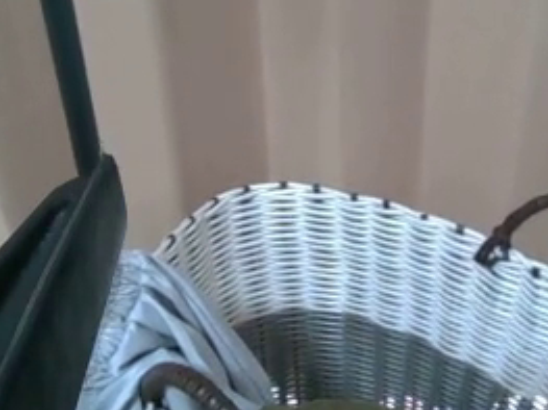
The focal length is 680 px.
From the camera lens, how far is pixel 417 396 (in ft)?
2.337

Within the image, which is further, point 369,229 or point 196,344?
point 369,229

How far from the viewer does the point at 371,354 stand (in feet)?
2.390

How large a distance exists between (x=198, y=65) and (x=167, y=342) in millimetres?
352

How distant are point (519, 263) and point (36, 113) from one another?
51.9 centimetres

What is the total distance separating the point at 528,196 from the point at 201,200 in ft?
1.231

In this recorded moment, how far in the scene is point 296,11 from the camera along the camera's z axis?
2.163 ft

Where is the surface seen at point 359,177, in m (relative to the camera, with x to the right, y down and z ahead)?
(0.099, -0.029, 0.751)

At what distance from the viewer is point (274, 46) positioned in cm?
68.6

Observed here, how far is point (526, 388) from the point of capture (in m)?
0.599

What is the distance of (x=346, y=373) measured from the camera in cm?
75.4

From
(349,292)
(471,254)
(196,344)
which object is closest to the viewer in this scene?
(196,344)

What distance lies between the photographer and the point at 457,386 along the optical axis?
66.5 cm

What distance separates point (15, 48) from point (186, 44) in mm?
175

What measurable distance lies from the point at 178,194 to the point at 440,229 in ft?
1.052

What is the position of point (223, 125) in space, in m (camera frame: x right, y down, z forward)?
(-0.049, -0.083, 0.735)

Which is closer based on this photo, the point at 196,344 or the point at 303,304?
the point at 196,344

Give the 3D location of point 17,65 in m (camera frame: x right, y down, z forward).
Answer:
(-0.256, -0.141, 0.715)

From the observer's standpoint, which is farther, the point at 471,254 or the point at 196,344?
the point at 471,254

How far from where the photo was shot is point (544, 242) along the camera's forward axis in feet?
2.623

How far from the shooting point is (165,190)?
79.1cm

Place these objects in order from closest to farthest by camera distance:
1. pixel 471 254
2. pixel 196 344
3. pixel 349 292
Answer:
1. pixel 196 344
2. pixel 471 254
3. pixel 349 292

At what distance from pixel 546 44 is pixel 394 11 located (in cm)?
15.9
